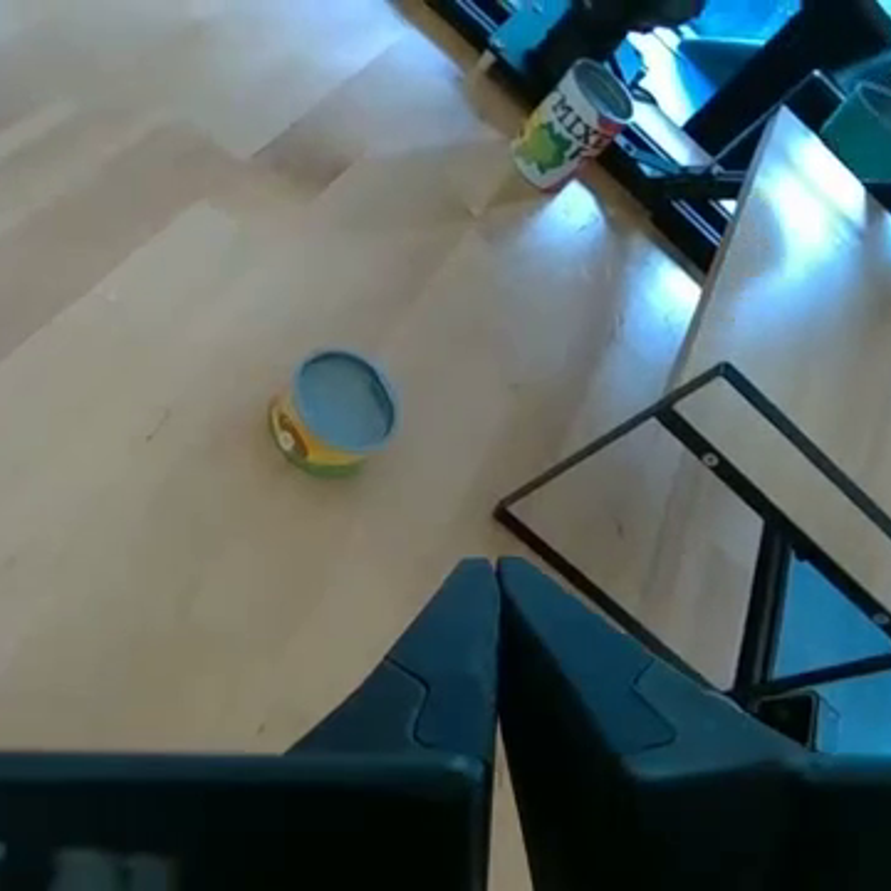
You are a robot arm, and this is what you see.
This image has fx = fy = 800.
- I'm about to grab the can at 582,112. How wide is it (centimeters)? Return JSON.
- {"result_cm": 5.9}
